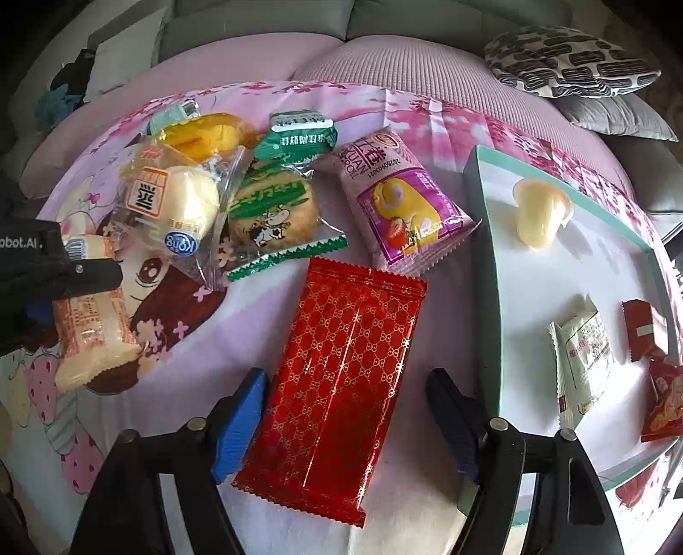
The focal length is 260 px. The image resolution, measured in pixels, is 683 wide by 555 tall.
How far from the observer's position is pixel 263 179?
0.447 ft

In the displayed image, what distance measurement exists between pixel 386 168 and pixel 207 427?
0.141 m

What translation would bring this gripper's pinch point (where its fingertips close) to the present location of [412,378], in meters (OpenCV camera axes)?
(0.031, 0.001, -0.010)

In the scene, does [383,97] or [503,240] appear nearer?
[503,240]

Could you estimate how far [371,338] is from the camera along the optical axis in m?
0.109

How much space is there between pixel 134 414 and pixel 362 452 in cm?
12.7

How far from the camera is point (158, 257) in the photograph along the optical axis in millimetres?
141

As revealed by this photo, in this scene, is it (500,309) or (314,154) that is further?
(314,154)

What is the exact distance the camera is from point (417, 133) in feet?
0.653

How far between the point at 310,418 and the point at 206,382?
59 mm

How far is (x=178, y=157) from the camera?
0.115m

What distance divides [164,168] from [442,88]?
1.226 ft

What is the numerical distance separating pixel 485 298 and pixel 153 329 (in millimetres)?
185

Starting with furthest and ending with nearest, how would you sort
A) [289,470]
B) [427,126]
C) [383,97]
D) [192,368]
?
[383,97] → [427,126] → [192,368] → [289,470]

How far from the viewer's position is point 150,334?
122 mm

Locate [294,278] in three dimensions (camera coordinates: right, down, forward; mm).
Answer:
(-28, -12, 138)

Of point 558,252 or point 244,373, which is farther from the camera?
point 558,252

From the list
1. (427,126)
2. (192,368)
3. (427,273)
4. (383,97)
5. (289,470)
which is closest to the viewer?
(289,470)

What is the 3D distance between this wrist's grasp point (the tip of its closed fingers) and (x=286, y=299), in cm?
4.9

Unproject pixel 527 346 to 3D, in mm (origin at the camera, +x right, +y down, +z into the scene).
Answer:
(105, 27, 125)

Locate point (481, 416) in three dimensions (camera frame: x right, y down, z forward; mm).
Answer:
(46, 39, 76)

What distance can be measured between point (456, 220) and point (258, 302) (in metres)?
0.111

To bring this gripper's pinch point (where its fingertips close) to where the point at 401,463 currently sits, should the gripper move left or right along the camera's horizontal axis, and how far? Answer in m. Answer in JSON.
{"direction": "right", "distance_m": 0.025}

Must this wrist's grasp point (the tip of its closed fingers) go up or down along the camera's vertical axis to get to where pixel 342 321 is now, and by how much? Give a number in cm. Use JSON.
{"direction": "up", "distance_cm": 2.8}

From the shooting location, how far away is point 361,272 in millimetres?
119

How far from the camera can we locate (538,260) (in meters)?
0.149

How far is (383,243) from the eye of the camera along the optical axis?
0.410 ft
